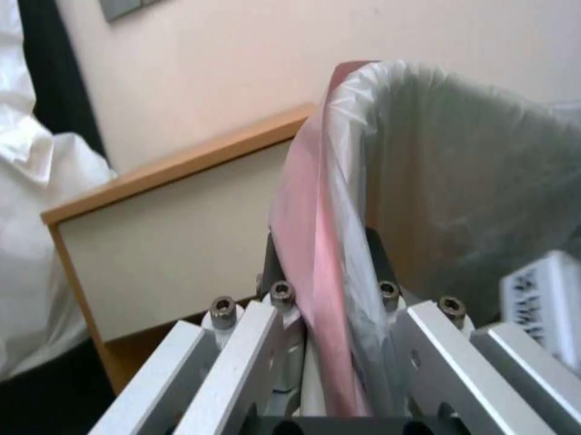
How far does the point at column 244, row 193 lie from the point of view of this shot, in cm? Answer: 38.1 centimetres
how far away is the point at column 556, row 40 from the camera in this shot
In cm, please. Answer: 63.1 centimetres
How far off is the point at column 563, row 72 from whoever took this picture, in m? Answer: 0.647 metres
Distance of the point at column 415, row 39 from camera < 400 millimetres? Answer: no
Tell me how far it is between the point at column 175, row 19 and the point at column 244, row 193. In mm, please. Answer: 431 millimetres
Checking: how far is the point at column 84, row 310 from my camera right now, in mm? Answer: 424 millimetres
